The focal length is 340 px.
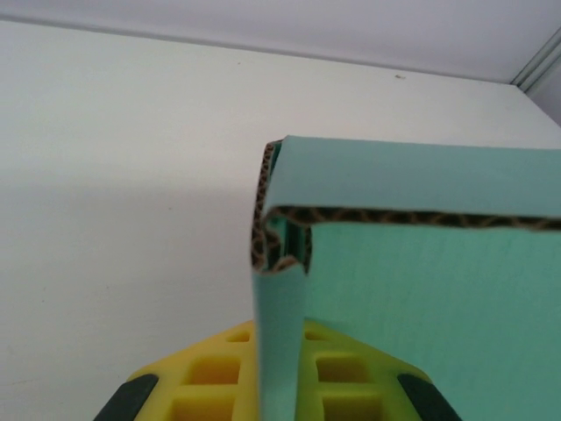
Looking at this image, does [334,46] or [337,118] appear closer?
[337,118]

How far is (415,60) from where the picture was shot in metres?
0.607

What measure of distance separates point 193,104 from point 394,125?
0.252m

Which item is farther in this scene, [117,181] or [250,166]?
[250,166]

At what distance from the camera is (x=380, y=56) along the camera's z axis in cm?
58.4

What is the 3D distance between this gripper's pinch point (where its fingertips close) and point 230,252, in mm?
173

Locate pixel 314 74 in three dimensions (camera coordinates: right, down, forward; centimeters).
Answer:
(5.0, -18.4, 46.3)

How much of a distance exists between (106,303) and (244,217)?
120 millimetres

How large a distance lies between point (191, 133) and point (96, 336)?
0.196 meters

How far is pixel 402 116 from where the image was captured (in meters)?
0.461

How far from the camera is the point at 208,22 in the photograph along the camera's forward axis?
45.7 centimetres

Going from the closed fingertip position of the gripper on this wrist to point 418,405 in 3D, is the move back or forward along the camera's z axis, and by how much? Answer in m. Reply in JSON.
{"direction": "back", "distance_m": 0.038}

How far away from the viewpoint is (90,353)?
197 mm

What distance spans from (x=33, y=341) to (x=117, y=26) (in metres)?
0.375

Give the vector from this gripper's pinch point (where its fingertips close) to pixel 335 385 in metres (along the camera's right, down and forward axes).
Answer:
(0.008, -0.004, -0.033)

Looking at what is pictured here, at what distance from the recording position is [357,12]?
0.511 meters

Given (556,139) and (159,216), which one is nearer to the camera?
(159,216)

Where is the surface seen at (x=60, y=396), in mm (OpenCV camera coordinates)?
(-115, 99, 181)

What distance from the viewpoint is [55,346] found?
0.194 m

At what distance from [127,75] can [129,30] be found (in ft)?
0.358

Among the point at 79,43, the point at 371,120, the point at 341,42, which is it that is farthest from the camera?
the point at 341,42

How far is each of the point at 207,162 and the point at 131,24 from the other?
9.60 inches

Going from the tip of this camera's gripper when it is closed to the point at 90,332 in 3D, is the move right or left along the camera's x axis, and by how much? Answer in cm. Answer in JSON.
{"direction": "left", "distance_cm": 11.3}

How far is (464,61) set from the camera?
2.125 feet

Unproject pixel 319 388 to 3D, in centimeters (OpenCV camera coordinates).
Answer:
(0.7, 3.1, 6.0)

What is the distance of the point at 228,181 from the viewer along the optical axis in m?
0.305

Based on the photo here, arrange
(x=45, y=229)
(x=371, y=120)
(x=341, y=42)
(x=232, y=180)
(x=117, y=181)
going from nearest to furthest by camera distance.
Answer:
1. (x=45, y=229)
2. (x=117, y=181)
3. (x=232, y=180)
4. (x=371, y=120)
5. (x=341, y=42)
